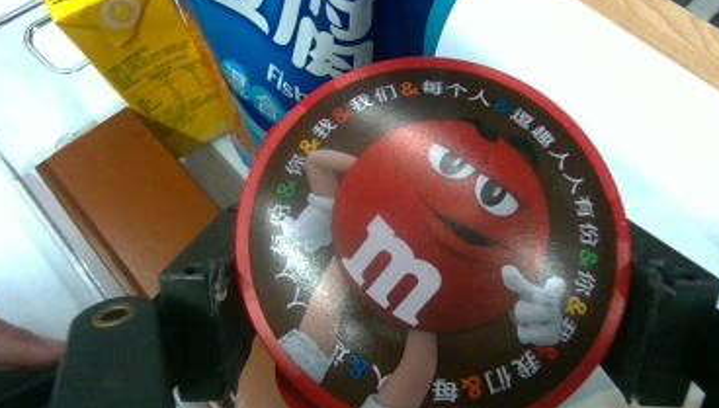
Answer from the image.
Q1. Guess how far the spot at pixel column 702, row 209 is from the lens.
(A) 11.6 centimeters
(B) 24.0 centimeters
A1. (B)

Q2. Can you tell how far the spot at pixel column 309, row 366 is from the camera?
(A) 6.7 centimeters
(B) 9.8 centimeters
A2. (A)

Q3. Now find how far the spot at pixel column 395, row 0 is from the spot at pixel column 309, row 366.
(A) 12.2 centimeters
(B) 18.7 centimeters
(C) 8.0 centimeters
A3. (C)

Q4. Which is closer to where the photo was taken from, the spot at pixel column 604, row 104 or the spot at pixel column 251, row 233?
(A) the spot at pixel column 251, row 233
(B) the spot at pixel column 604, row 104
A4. (A)

